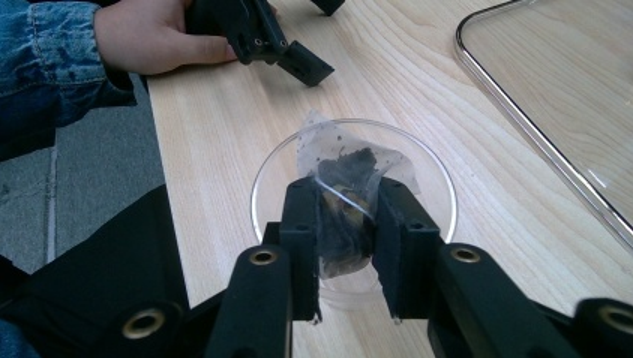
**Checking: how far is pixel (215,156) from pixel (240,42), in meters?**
approx 0.083 meters

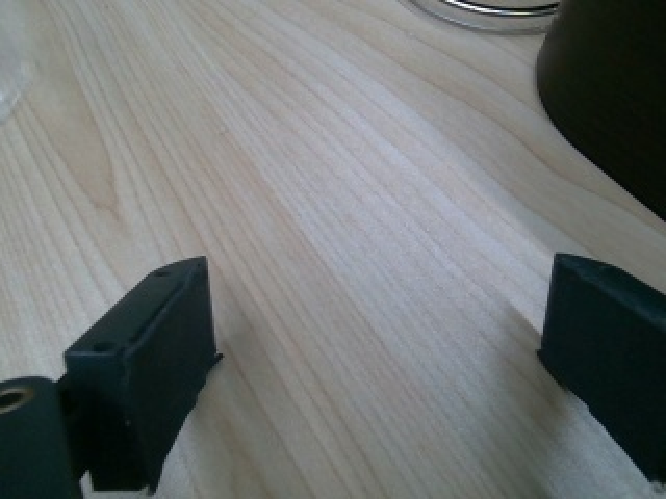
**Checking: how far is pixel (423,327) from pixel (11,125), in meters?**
approx 0.135 meters

